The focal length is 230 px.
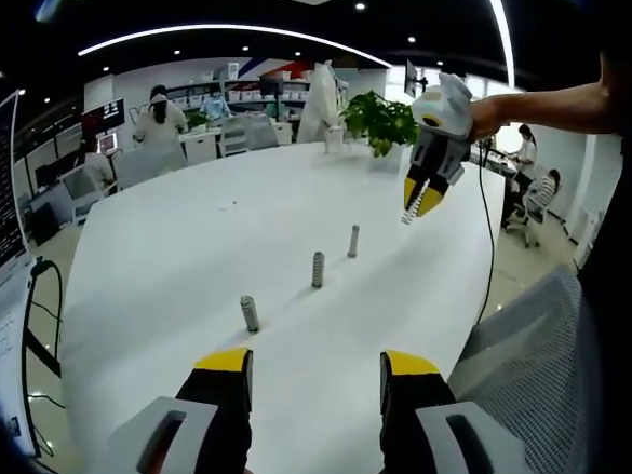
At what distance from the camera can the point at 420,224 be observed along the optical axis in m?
0.52

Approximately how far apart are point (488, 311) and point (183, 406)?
182.0cm

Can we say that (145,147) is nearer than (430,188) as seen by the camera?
No

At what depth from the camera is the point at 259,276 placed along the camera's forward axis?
34.6 cm

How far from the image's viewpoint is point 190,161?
2539 millimetres

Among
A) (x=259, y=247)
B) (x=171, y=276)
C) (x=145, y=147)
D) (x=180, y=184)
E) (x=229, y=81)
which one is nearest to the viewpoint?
(x=171, y=276)

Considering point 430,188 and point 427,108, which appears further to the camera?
point 430,188

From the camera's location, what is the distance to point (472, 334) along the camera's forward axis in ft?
0.84

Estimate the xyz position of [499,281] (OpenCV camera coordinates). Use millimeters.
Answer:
(1602, 363, 1492)

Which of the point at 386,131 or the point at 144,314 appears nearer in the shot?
the point at 144,314

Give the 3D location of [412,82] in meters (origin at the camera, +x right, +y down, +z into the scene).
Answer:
(0.934, -1.547, 1.738)

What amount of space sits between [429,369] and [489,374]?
0.783 feet

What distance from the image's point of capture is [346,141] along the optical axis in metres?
1.27

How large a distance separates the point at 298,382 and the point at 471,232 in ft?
1.77

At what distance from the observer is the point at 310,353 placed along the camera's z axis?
238mm

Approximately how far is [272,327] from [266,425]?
126 mm

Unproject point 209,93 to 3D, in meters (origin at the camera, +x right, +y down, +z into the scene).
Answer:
(-2.585, -3.508, 4.296)

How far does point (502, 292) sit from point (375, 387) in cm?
192.0

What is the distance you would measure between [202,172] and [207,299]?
0.75 meters

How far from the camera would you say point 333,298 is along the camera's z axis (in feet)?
1.03

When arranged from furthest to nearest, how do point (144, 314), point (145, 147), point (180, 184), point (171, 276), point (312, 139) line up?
point (312, 139) → point (145, 147) → point (180, 184) → point (171, 276) → point (144, 314)

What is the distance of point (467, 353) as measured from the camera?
9.81 inches

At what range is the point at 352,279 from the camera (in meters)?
0.35
